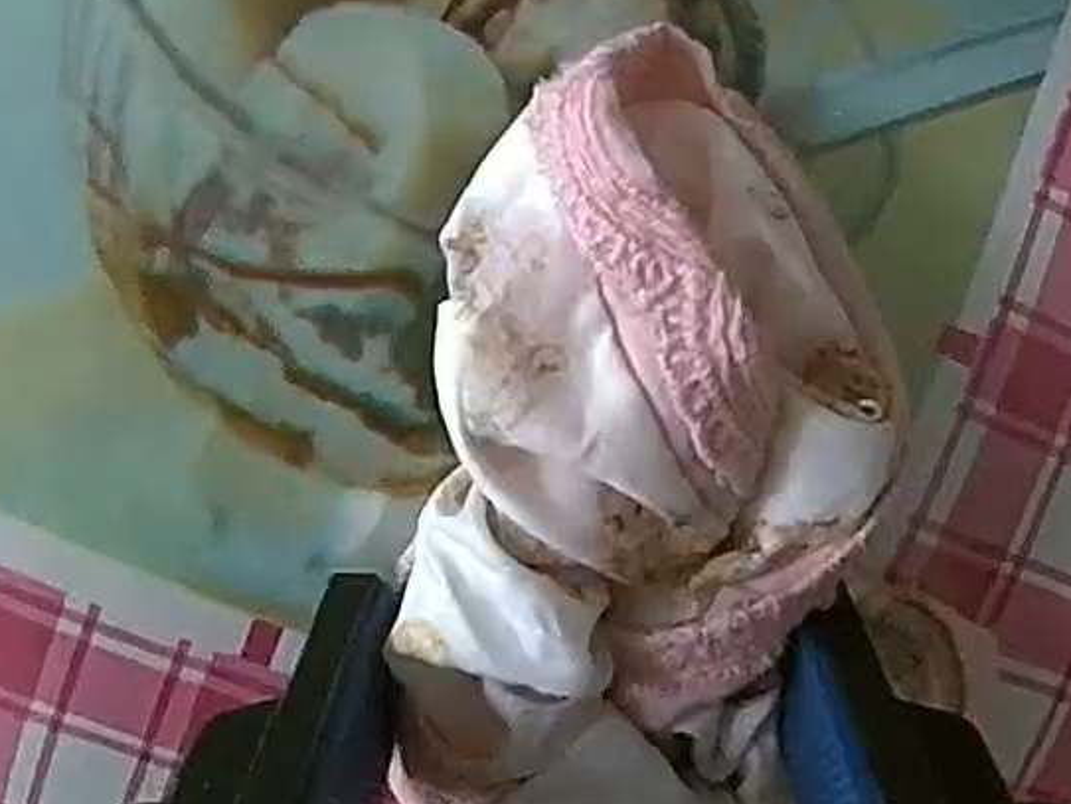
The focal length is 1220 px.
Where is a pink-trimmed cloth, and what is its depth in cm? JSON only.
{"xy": [662, 348], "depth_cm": 9.9}
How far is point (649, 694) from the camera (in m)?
0.107
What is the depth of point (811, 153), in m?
0.127
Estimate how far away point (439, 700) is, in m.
0.106
